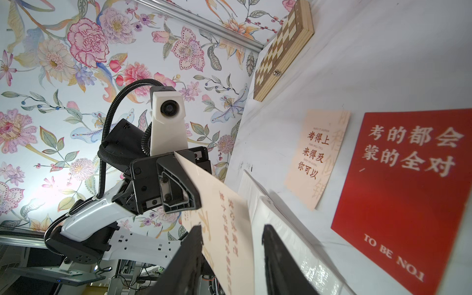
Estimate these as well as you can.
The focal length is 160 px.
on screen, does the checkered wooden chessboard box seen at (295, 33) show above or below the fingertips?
Above.

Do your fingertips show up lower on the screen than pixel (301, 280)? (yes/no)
No.

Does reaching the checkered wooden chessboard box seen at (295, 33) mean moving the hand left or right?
Right.

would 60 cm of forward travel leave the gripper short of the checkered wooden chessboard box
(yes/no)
No.

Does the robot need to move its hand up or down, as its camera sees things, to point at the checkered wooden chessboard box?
Up.

